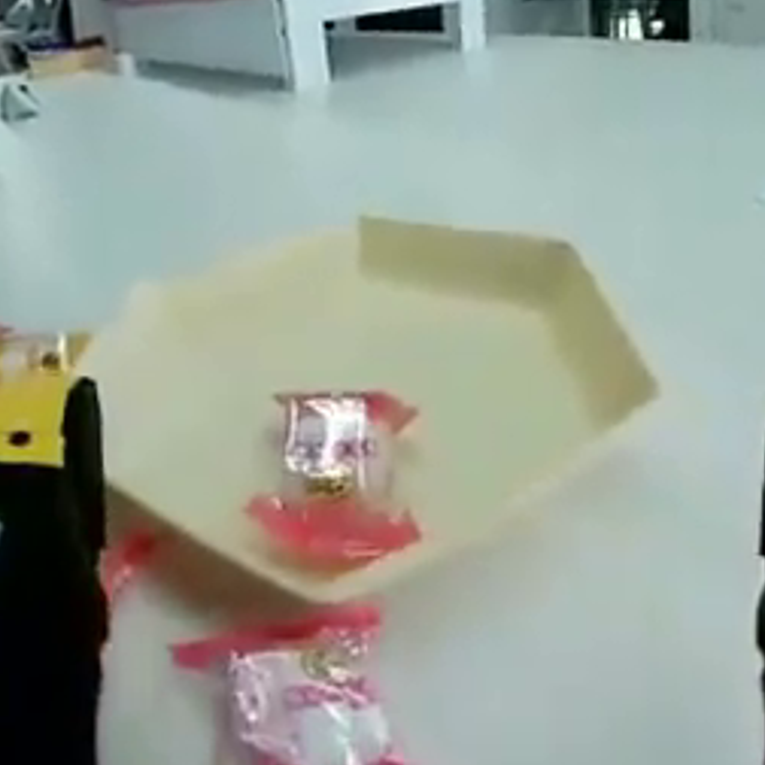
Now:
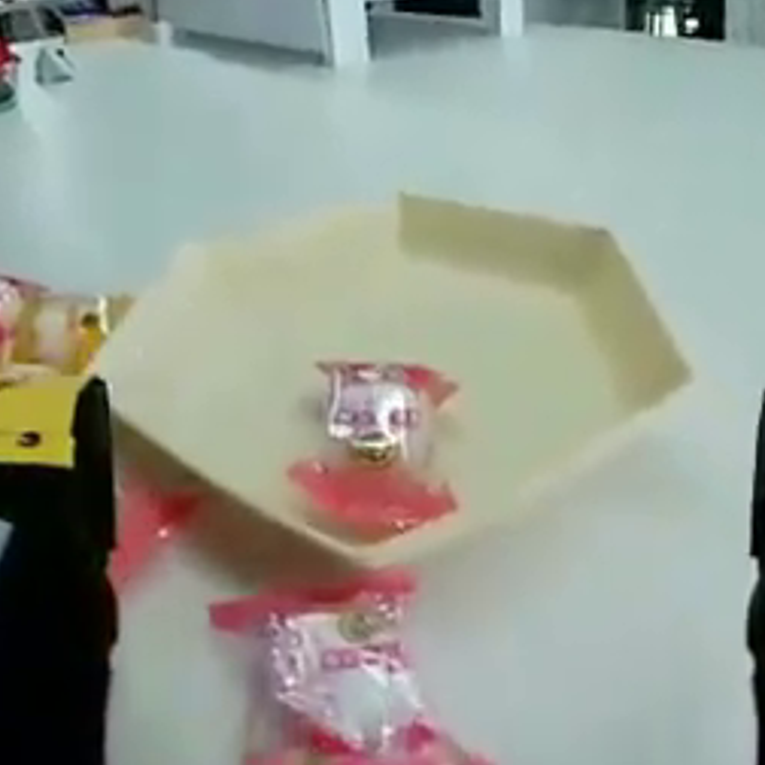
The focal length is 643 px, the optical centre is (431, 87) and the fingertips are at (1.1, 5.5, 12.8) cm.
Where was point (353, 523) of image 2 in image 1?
[314, 557]
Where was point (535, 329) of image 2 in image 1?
[501, 347]
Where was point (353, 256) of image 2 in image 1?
[313, 283]
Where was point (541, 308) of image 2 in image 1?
[507, 325]
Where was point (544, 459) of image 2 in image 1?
[510, 482]
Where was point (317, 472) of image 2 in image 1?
[276, 507]
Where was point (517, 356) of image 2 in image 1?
[482, 376]
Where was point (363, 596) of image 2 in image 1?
[325, 631]
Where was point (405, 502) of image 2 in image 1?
[365, 534]
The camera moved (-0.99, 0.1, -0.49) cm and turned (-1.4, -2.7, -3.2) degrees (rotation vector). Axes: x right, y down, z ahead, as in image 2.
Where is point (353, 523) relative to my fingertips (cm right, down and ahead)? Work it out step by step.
Same point in image 1: (314, 557)
Lens distortion: too large to triangulate
Depth by eye ≈ 13.9 cm
Right of the camera ≈ -2.0 cm
Down from the camera ≈ 11.4 cm
Offset = (right, down, depth) - fingertips = (-2.0, 11.4, 13.9) - (1.1, 5.5, 12.8) = (-3.1, 5.9, 1.1) cm
If I closed now, would that point be between the fingertips? no
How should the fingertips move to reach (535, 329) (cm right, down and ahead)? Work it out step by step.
Same point in image 1: (501, 347)
Lens distortion: too large to triangulate
Depth by eye ≈ 24.3 cm
Right of the camera ≈ 4.2 cm
Down from the camera ≈ 9.7 cm
Offset = (right, down, depth) - fingertips = (4.2, 9.7, 24.3) - (1.1, 5.5, 12.8) = (3.1, 4.2, 11.5) cm
If I closed now, would that point be between the fingertips? no
